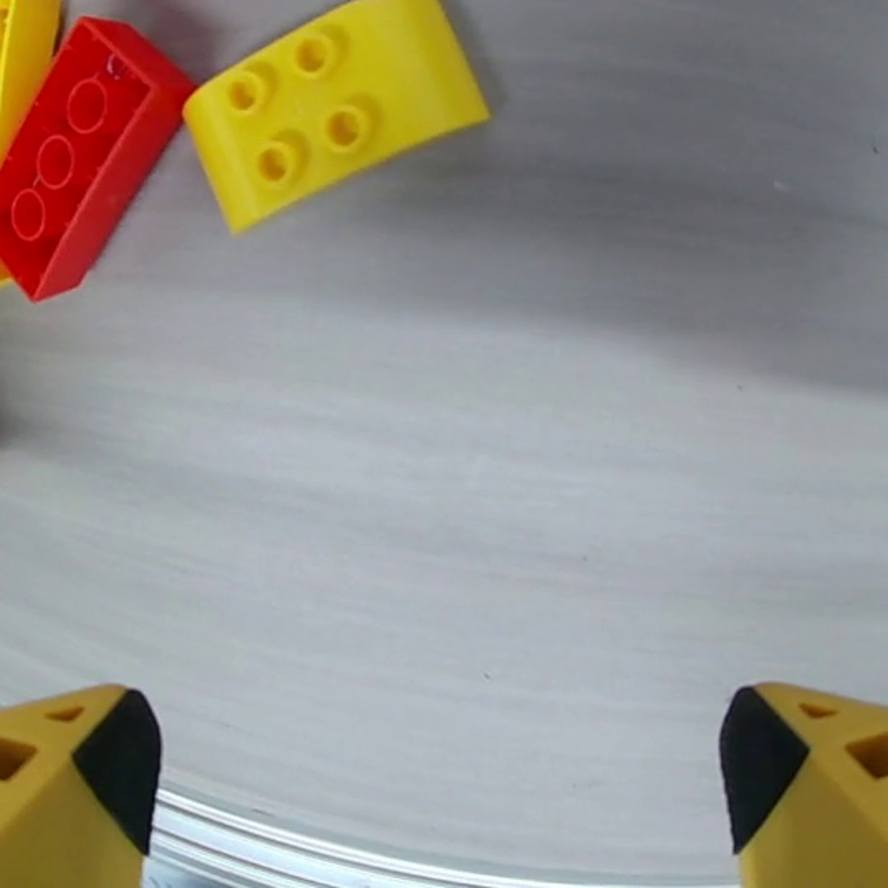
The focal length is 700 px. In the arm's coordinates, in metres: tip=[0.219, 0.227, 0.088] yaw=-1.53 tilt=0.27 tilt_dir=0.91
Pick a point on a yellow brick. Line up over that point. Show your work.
Yellow brick: pixel (366, 83)
Spot straight below the gripper: (529, 503)
Gap right in the picture ≈ -0.029 m
Gap up in the picture ≈ 0.092 m
Picture right, in the arm's axes = (cos(yaw), sin(yaw)) = (cos(-1.53), sin(-1.53)) = (0.041, -0.999)
Picture up, in the arm's axes = (-sin(yaw), cos(yaw)) = (0.999, 0.041)
Move = gap right × picture right + gap up × picture up = -0.029 × (0.041, -0.999) + 0.092 × (0.999, 0.041) = (0.091, 0.033) m
Goal = tip + move = (0.219, 0.227) + (0.091, 0.033) = (0.310, 0.260) m
Distance to move = √(0.091² + 0.033²) = 0.097 m
Lined up before moving (within 0.02 m)? 0.097 ≥ 0.02, so no
